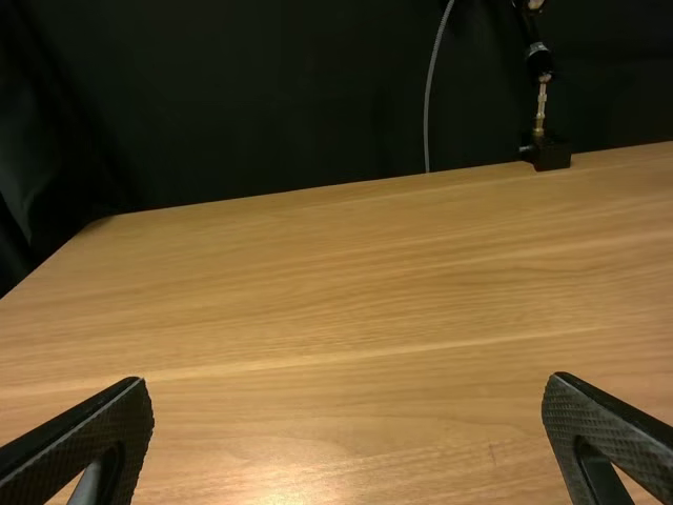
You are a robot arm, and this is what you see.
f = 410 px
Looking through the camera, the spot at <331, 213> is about 534 millimeters away.
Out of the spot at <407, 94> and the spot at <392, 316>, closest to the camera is the spot at <392, 316>.
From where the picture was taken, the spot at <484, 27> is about 588 millimeters away.
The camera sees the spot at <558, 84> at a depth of 617 millimeters.
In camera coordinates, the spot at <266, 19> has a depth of 580 millimeters.
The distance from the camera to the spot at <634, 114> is 640 millimeters.
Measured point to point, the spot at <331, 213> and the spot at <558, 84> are 406 millimeters apart.
